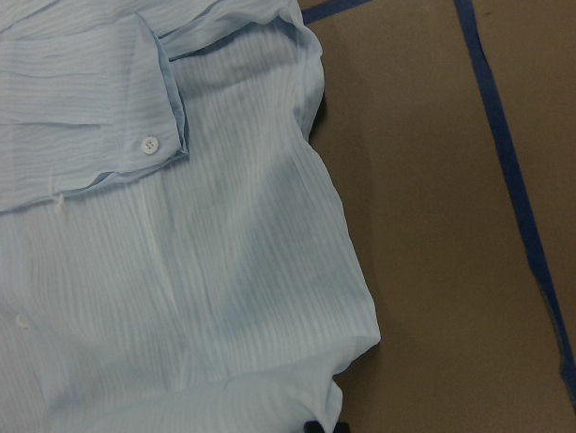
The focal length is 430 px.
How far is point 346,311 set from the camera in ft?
0.904

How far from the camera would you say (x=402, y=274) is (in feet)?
0.892

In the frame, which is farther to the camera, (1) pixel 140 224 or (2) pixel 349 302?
(1) pixel 140 224

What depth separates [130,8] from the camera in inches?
12.23

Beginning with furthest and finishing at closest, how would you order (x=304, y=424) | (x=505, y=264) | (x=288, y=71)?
(x=288, y=71)
(x=505, y=264)
(x=304, y=424)

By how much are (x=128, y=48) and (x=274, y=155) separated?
13.9cm

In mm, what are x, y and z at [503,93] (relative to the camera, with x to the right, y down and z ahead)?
(129, -74, 260)

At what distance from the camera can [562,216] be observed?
0.253 meters

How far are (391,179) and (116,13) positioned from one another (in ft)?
0.754

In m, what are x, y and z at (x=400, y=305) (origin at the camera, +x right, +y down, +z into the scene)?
(0.070, 0.056, 0.272)

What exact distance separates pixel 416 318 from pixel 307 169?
115mm

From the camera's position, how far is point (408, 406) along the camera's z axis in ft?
0.890

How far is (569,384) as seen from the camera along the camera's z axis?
25.2cm

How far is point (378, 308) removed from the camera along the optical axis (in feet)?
0.901

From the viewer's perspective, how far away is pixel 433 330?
0.268 m

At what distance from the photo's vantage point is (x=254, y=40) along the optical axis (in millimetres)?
288

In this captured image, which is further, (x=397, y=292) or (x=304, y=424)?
(x=397, y=292)

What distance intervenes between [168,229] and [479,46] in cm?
23.4

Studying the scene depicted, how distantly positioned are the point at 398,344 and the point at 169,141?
20.4 centimetres

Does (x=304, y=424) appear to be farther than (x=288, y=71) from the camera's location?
No

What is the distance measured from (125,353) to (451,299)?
0.225 meters

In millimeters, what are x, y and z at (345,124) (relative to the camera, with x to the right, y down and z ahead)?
(37, -59, 280)

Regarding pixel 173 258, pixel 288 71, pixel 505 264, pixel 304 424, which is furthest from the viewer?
pixel 173 258
